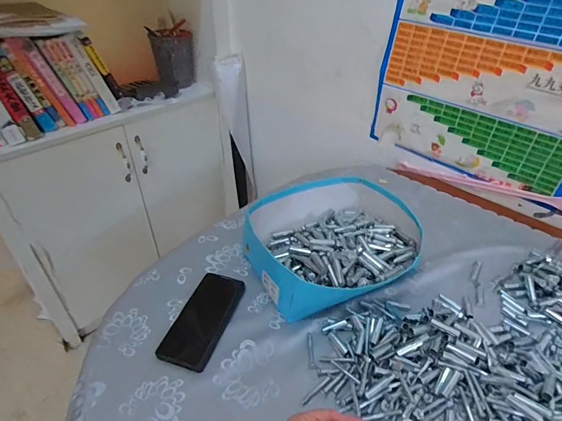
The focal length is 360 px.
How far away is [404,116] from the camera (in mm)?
905

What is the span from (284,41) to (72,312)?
1194 millimetres

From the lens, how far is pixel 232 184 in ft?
4.75

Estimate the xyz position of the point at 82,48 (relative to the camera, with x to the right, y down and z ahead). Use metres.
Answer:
(-0.557, -0.456, 1.004)

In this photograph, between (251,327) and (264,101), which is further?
(264,101)

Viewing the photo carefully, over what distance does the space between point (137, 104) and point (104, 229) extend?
453 millimetres

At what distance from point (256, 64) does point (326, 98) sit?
11.47 inches

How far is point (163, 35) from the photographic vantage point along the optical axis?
1.20m

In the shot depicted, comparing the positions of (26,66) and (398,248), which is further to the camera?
(26,66)

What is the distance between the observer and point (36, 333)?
1.39m

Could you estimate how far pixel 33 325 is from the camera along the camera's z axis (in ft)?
4.66

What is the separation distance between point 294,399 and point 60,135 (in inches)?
37.24

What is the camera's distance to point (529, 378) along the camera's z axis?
1.539ft

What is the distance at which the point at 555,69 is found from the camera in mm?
657

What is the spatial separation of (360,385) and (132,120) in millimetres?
1013

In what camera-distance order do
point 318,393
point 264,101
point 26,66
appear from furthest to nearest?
point 264,101, point 26,66, point 318,393

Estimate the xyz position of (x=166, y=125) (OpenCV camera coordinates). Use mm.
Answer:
(-385, -287, 1201)

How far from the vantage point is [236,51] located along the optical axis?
4.105 ft

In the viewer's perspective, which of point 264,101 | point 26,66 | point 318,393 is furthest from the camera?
point 264,101

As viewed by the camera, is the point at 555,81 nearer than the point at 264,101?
Yes

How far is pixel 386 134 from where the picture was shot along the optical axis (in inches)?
37.88

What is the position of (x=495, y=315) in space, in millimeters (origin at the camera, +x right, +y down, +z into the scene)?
(346, 170, 577)

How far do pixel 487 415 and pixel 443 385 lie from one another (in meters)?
0.06
